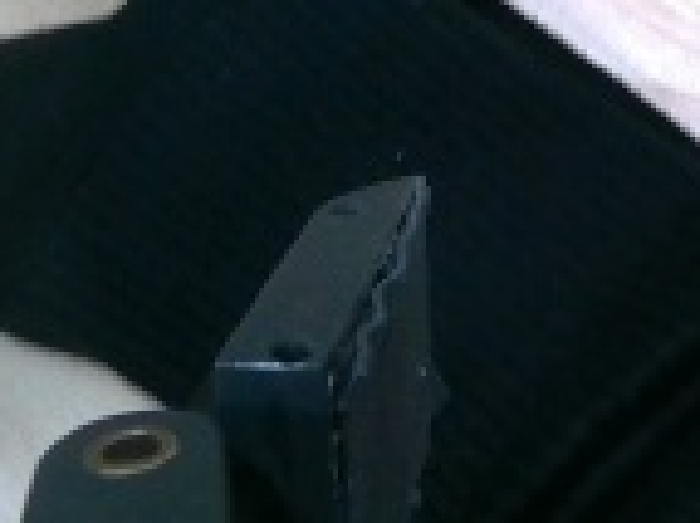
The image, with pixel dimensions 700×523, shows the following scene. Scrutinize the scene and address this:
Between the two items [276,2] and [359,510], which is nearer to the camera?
[359,510]

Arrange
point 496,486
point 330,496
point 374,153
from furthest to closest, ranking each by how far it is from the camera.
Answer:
1. point 374,153
2. point 496,486
3. point 330,496

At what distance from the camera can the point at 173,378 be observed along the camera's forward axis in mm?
173

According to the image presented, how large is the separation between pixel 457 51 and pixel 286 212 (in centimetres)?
3.6

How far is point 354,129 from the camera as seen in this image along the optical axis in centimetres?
16.7

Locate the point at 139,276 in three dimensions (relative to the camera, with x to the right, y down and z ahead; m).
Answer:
(-0.031, 0.002, 0.175)

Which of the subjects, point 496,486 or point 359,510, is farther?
point 496,486

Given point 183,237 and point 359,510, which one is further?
point 183,237

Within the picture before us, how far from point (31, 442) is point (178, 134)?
57 mm

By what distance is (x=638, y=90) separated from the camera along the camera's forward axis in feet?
0.560

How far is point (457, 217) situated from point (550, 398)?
0.104 feet

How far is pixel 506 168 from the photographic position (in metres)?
0.160

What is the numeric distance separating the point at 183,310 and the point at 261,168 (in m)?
0.025

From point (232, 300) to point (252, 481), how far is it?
99 millimetres

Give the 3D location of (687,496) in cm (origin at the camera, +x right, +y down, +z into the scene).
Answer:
(4.5, 3.1, 13.7)

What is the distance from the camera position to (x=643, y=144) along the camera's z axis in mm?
155

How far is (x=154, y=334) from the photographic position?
0.174 meters

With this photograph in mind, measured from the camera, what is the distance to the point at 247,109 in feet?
0.565

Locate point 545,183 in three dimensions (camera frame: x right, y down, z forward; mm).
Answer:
(29, -12, 157)

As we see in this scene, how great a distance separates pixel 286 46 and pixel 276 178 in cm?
2.1

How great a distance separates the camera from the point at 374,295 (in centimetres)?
8.1

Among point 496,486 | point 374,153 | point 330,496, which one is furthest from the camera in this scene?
point 374,153

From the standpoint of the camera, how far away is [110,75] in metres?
0.181
